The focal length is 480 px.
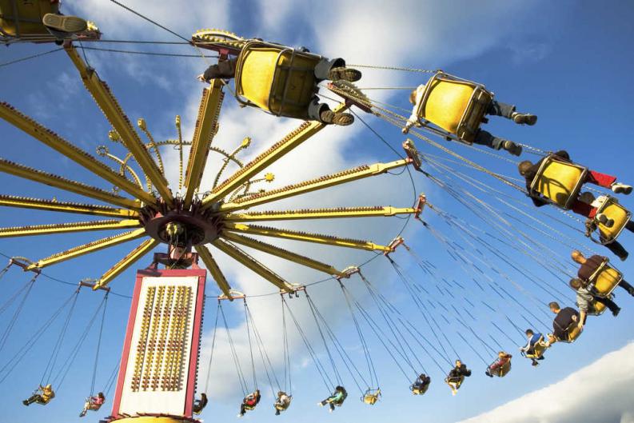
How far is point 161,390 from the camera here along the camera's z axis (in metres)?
13.4

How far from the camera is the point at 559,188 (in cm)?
707

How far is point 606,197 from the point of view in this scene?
727 cm

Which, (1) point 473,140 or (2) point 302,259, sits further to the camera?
(2) point 302,259

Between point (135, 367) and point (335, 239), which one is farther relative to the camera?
point (335, 239)

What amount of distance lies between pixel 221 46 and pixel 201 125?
12.2 ft

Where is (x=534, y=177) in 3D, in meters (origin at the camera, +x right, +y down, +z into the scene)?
(3.26, -0.50, 7.22)

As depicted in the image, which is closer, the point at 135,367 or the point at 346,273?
the point at 135,367

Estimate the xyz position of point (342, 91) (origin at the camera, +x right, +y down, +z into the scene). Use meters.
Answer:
(0.49, -2.31, 9.30)

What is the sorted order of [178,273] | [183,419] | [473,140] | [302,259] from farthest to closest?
1. [302,259]
2. [178,273]
3. [183,419]
4. [473,140]

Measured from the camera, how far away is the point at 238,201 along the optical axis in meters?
16.2

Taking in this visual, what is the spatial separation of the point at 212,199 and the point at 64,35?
8.66 m

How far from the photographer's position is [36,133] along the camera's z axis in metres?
12.5

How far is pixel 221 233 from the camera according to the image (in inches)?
674

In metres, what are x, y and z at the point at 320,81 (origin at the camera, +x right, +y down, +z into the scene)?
(0.05, -1.94, 7.19)

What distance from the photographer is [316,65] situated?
7.09m

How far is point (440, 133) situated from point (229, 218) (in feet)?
34.5

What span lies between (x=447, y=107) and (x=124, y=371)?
38.3 ft

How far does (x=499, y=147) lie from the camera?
6.84 metres

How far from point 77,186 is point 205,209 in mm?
3857

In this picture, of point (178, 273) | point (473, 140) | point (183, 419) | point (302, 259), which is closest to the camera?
point (473, 140)

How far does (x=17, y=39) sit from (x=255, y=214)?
934 cm

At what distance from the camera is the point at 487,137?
22.8ft
